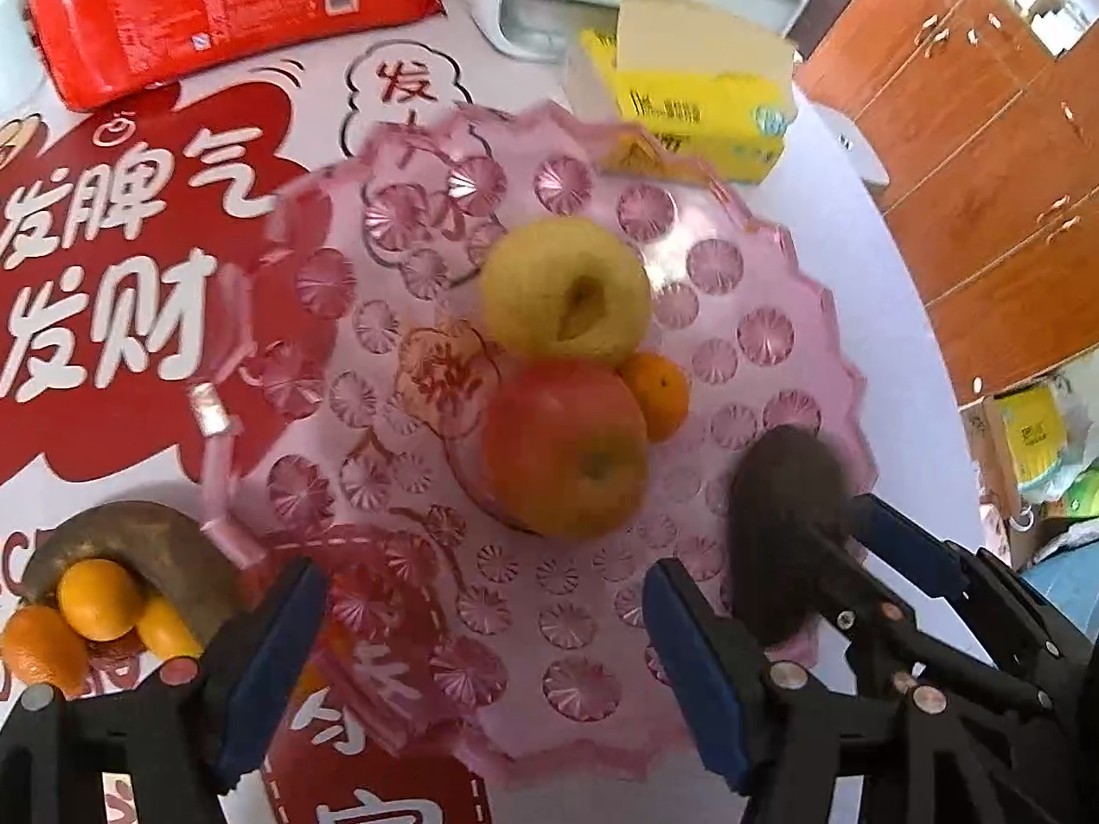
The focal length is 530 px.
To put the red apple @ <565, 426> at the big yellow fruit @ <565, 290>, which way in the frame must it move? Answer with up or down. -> up
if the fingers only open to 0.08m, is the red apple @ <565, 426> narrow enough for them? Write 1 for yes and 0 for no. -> 1
